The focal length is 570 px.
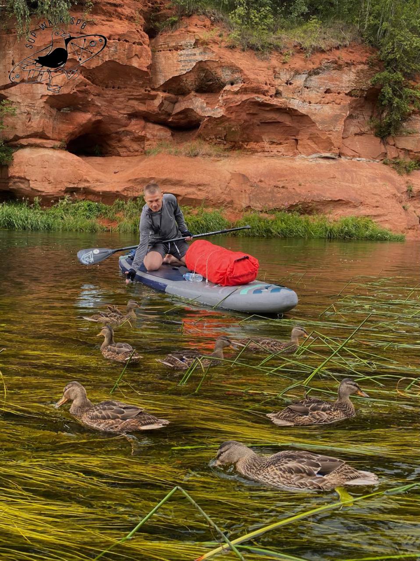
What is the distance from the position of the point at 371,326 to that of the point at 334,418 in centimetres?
281

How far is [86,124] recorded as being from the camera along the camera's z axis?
23625mm

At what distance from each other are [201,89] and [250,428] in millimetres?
23056

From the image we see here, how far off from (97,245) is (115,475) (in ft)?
41.8

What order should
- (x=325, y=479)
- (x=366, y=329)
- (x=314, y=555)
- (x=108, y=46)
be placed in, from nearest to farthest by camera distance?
(x=314, y=555) → (x=325, y=479) → (x=366, y=329) → (x=108, y=46)

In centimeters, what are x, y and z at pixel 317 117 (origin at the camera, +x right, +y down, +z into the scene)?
(461, -700, 2445)

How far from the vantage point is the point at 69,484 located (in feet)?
8.42

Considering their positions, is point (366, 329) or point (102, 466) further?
point (366, 329)

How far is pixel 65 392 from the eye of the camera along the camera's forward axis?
352 centimetres

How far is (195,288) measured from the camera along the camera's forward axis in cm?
756

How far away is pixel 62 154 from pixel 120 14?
20.2 feet

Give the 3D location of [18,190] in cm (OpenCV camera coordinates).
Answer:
(-766, -358, 2270)

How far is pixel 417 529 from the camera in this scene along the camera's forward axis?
2191 millimetres

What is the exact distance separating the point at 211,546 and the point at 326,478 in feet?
2.28

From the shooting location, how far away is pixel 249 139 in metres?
24.9

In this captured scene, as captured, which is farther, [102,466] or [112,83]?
[112,83]

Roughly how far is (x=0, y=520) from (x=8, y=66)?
23450 millimetres

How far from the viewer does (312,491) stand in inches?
100

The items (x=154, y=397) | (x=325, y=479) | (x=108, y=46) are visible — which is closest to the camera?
(x=325, y=479)

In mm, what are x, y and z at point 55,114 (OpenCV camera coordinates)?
(-6204, -6681, 22891)

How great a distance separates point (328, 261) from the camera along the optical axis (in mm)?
13094

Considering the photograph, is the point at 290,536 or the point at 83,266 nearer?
the point at 290,536

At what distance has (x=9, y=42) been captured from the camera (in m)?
22.3
